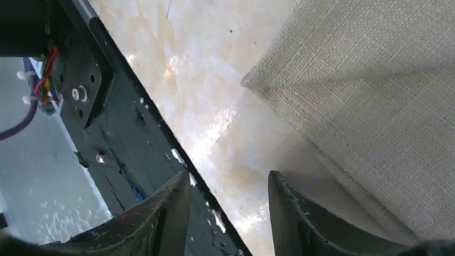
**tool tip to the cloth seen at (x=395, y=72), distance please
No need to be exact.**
It's 8 cm.

